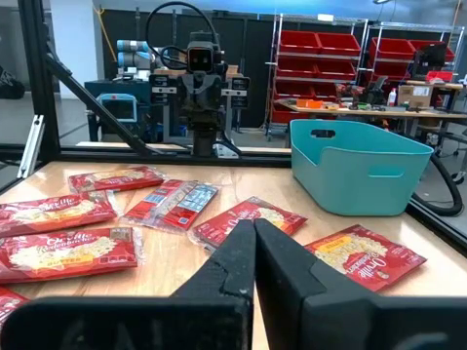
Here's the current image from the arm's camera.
<question>Suppose the gripper slides to the right. Is it moving toward the red packet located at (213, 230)? Yes or no?</question>
<answer>no</answer>
<question>Which way does the red popcorn bag located at (37, 257) need to move, left or right, to be horizontally centred in the photo?</question>
<answer>right</answer>
<question>From the camera's perspective, does the basket located at (358, 164) sit right or left of the hand?</question>
<answer>right</answer>
